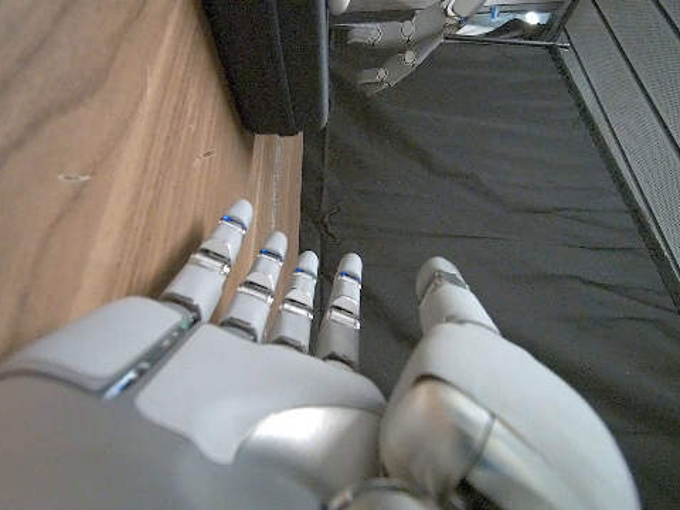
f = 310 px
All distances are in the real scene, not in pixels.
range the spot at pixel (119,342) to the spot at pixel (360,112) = 947 mm
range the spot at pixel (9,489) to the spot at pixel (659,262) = 1003 mm
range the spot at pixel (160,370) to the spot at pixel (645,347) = 845 mm
